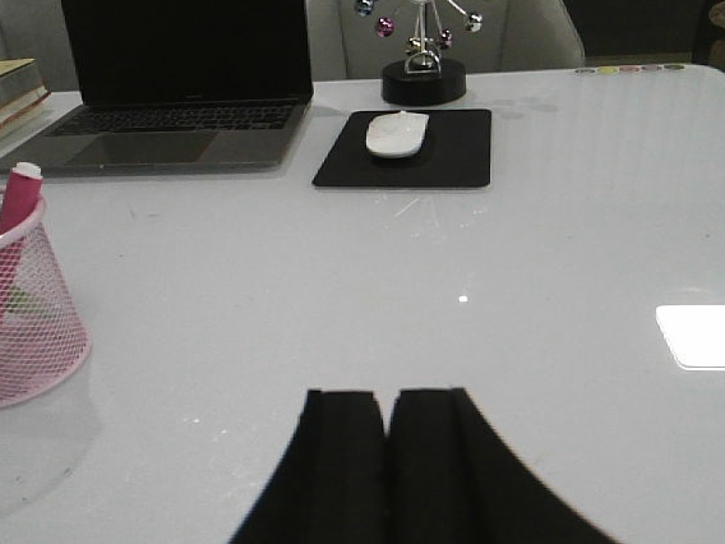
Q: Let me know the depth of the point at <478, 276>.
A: 439 mm
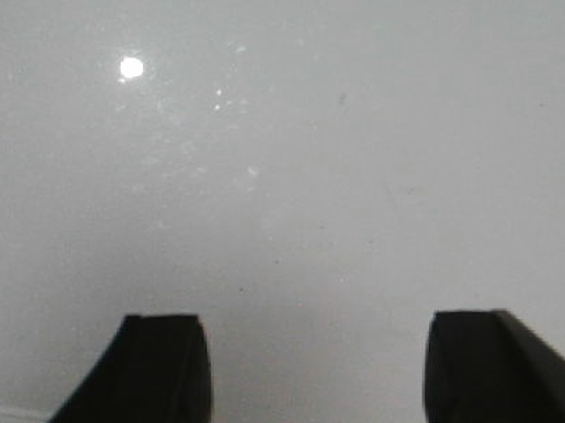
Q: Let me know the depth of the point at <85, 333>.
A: 317 mm
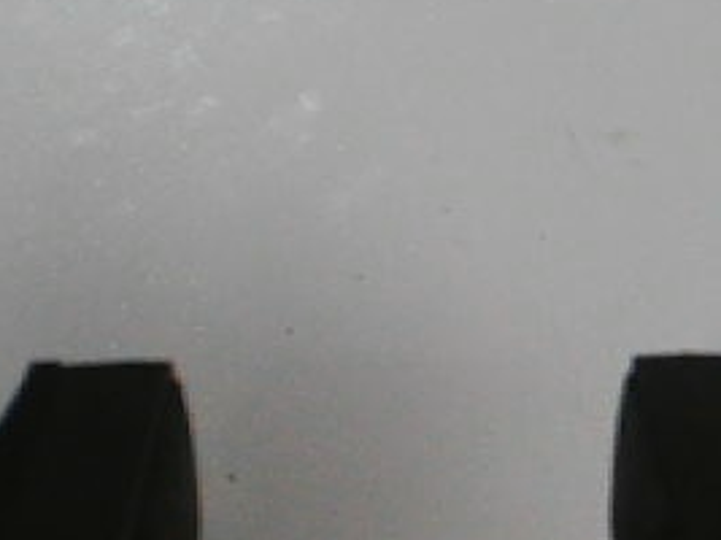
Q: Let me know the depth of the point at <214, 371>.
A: 327 mm
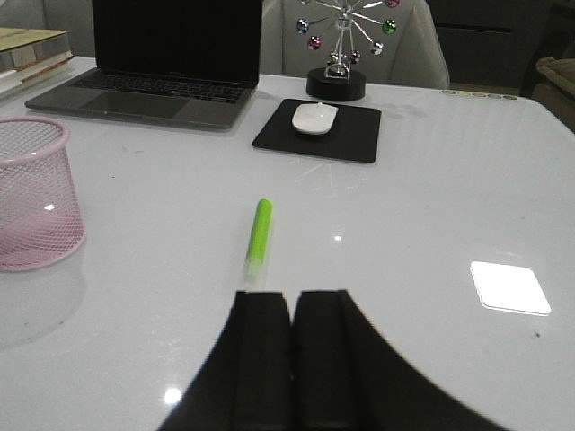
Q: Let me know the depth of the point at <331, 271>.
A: 380 mm
